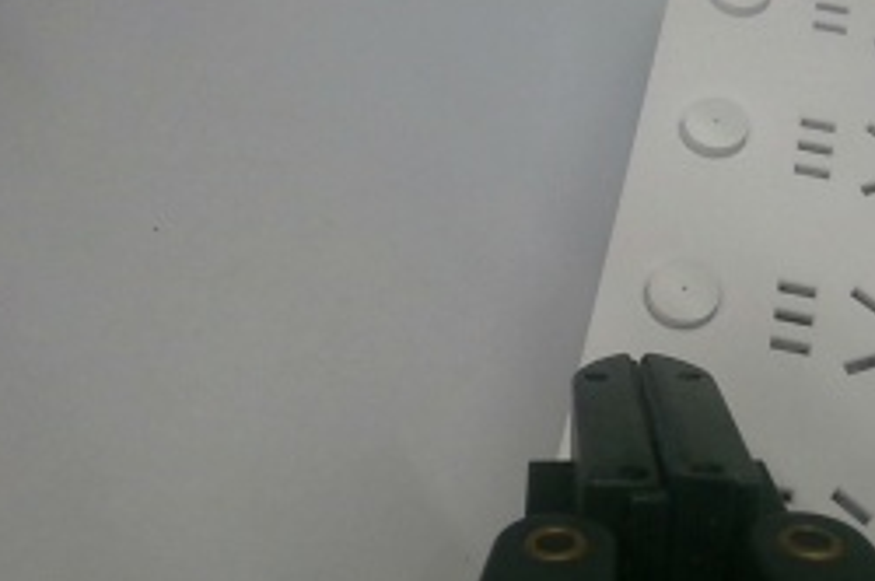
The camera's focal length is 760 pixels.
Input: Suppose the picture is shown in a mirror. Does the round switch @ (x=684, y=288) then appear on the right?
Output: no
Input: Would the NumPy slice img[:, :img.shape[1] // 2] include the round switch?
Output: no
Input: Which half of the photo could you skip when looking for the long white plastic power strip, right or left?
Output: left
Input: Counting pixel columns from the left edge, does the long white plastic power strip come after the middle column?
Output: yes
